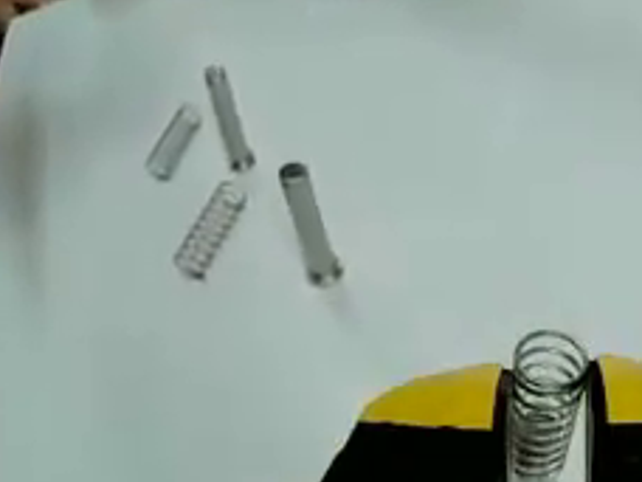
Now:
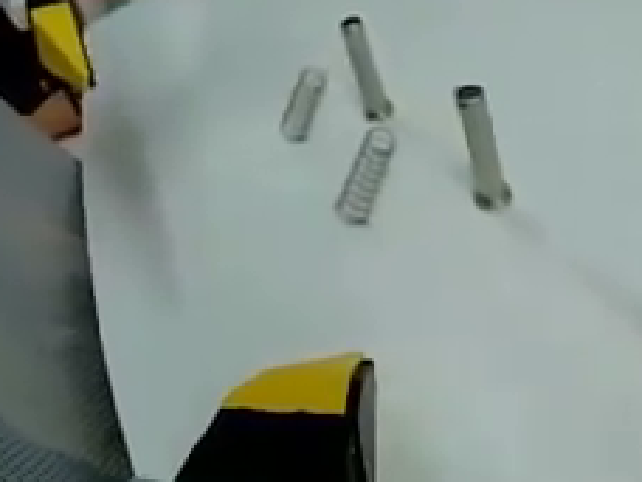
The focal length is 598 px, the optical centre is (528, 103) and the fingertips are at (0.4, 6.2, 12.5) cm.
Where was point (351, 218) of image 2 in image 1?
[188, 270]
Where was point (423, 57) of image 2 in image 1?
[298, 108]
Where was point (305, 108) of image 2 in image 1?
[175, 146]
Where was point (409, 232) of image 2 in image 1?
[239, 296]
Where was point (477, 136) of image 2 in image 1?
[302, 214]
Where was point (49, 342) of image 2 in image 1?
out of view
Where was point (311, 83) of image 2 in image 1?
[187, 119]
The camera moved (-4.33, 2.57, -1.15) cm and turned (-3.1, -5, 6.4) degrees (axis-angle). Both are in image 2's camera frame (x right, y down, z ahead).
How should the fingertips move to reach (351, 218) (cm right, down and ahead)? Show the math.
Match in image 1: (188, 270)
Lens distortion: too large to triangulate
Depth ≈ 25.8 cm
Right of the camera ≈ -8.0 cm
Down from the camera ≈ 5.2 cm
From the fingertips = (right, down, depth) - fingertips = (-8.0, 5.2, 25.8) - (0.4, 6.2, 12.5) = (-8.4, -1.0, 13.3) cm
Between the fingers? no
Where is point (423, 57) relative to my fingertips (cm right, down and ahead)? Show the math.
Match in image 1: (298, 108)
Lens distortion: too large to triangulate
Depth ≈ 36.9 cm
Right of the camera = (x - centre x) · depth / focal length = (423 - 528) · 36.9 / 598 = -6.5 cm
Down from the camera = (y - centre y) · depth / focal length = (57 - 103) · 36.9 / 598 = -2.8 cm
From the fingertips = (right, down, depth) - fingertips = (-6.5, -2.8, 36.9) - (0.4, 6.2, 12.5) = (-6.9, -9.0, 24.4) cm
Between the fingers? no
